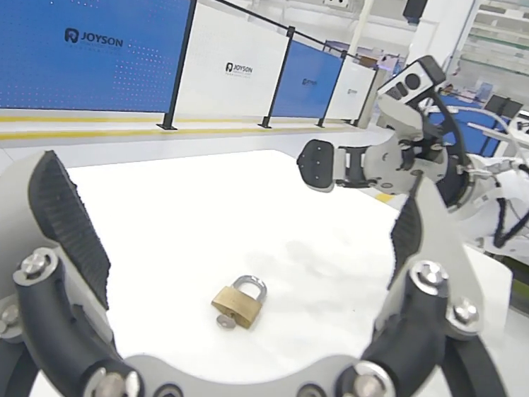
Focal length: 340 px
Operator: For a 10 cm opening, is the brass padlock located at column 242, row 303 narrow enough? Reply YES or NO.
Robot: YES
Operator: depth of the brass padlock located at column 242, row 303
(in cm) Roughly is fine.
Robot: About 34 cm from the camera.
